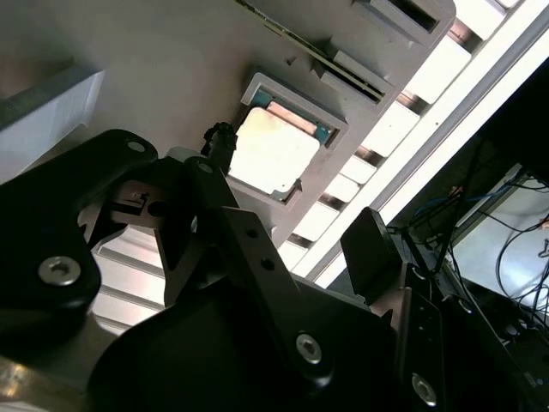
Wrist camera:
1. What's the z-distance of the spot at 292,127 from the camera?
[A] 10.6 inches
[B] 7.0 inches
B
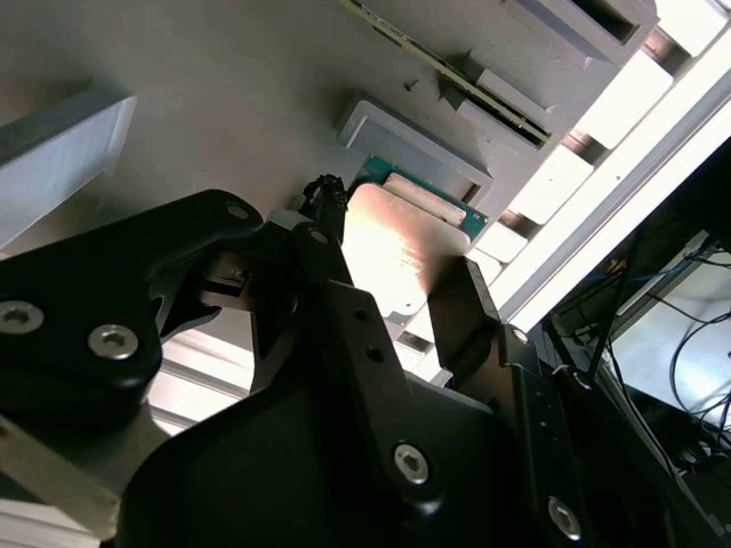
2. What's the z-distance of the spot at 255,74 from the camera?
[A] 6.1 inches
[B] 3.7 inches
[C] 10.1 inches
A
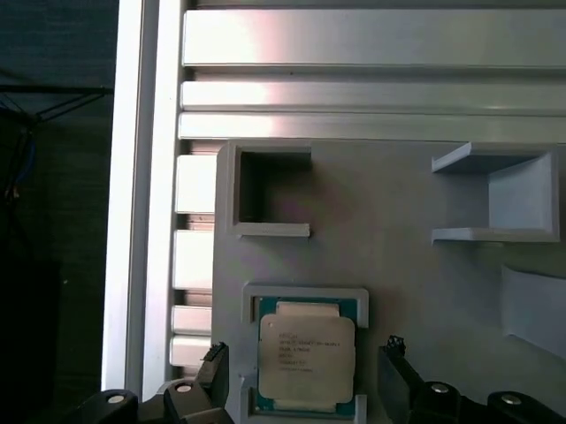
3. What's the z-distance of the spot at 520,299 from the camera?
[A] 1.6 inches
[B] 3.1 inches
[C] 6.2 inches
C
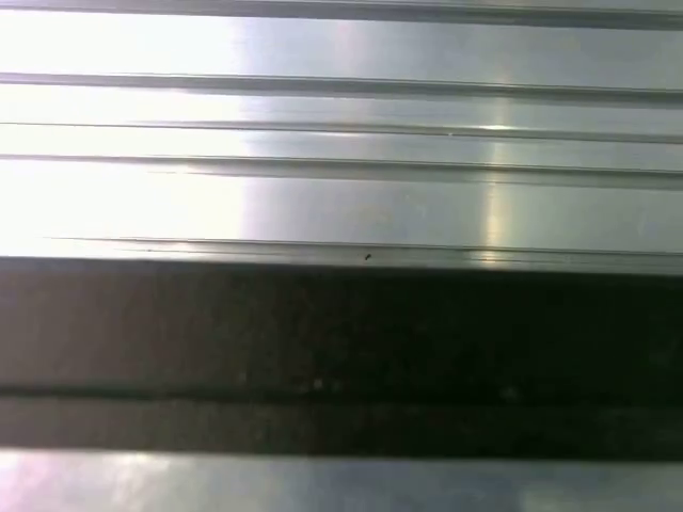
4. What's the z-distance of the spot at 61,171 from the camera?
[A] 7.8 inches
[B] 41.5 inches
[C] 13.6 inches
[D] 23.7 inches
A
